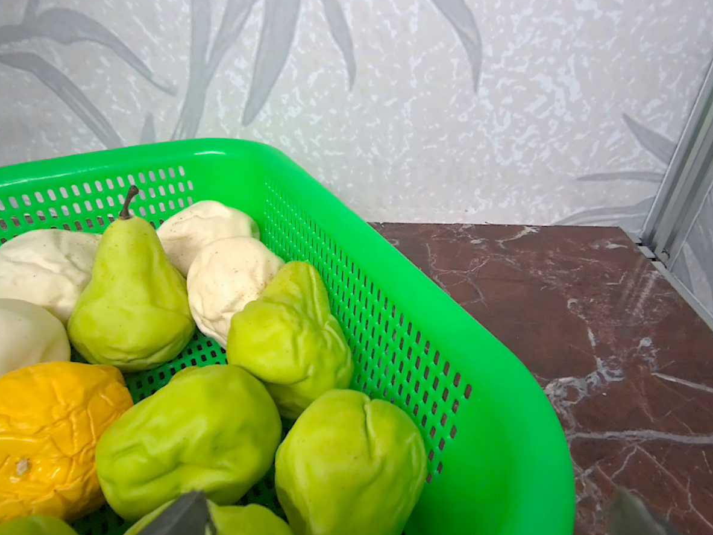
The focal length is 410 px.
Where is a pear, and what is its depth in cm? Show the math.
Pixel: (346, 479)
Edge pixels: (277, 492), (400, 534)
Span in pixels = √((400 − 277)² + (534 − 492)²) = 130 px
Physical span ≈ 5.0 cm
Depth = focal length × physical span ÷ span in pixels = 410 × 5.0 ÷ 130 = 15.8 cm
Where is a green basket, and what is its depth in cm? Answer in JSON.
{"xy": [514, 415], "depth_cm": 14.2}
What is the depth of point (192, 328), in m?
0.27
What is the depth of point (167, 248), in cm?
29.7
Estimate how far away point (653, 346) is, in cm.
32.4
